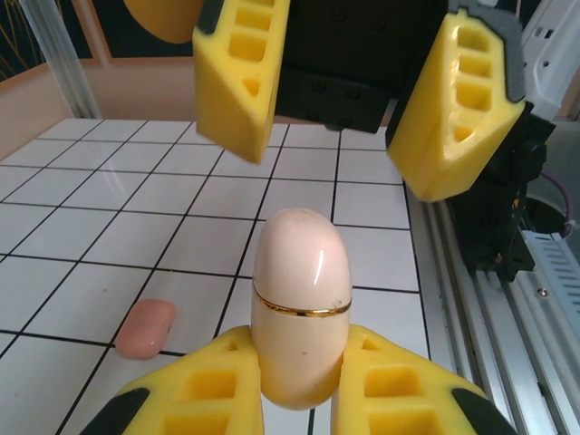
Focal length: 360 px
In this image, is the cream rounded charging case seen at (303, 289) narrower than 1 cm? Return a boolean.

false

